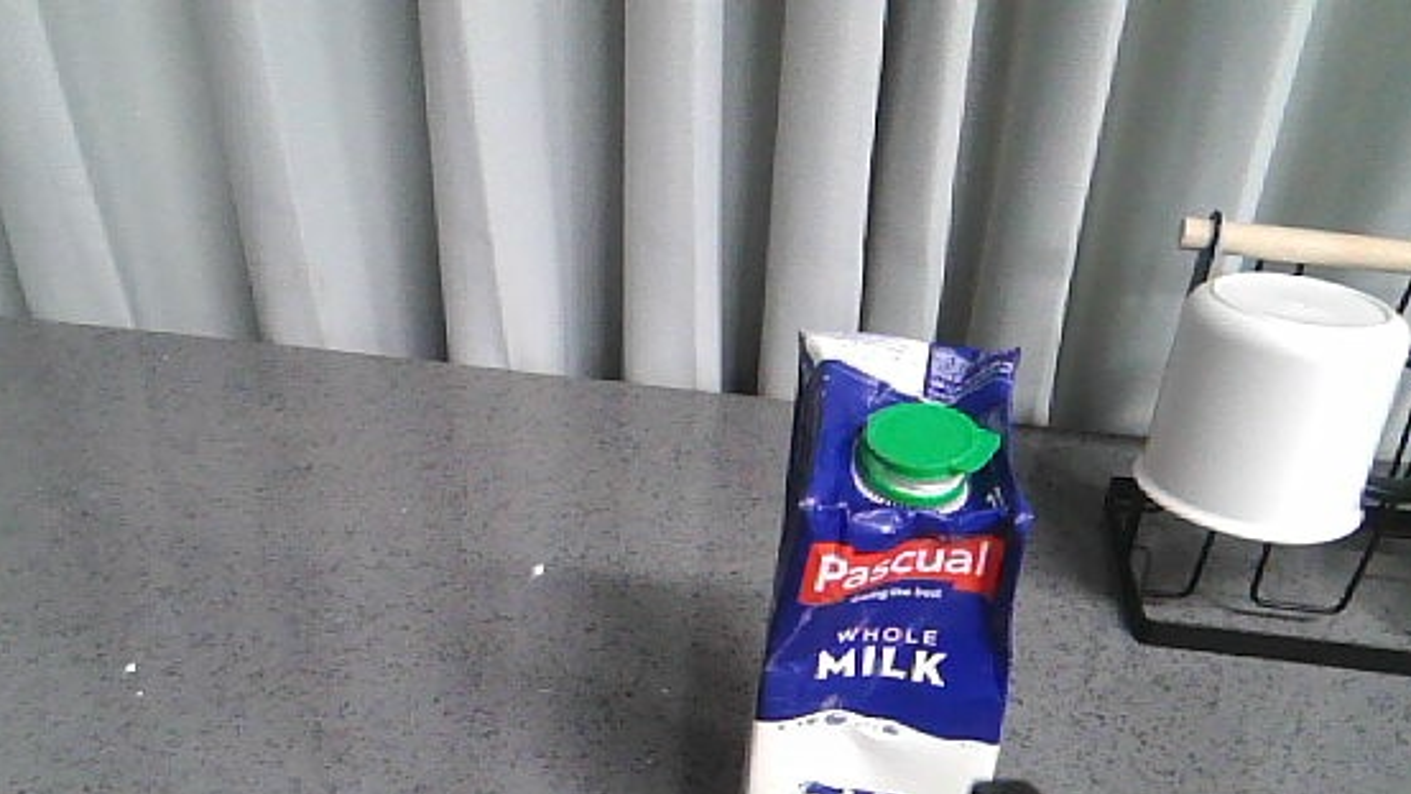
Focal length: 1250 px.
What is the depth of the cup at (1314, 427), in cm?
50.9
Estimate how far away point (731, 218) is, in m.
0.717
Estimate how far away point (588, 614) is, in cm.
57.0
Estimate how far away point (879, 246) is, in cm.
70.5
